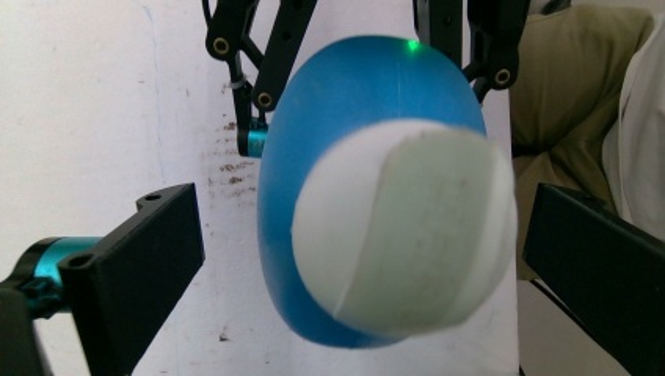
nearer to lens (the spot at pixel (239, 46) / the spot at pixel (68, 77))	The spot at pixel (239, 46)
further back: the spot at pixel (188, 215) or the spot at pixel (240, 237)	The spot at pixel (240, 237)
Euclidean distance the spot at pixel (240, 237) to the spot at pixel (486, 97)	240 millimeters
Distance (the spot at pixel (124, 66), the spot at pixel (239, 46))	219 millimeters
depth to the spot at pixel (69, 116)	278 millimeters
the spot at pixel (486, 97) range from camera	290 millimeters
3D distance between the spot at pixel (68, 77) and the spot at pixel (69, 116)	32 millimeters
the spot at pixel (124, 66) depth estimate	280 millimeters
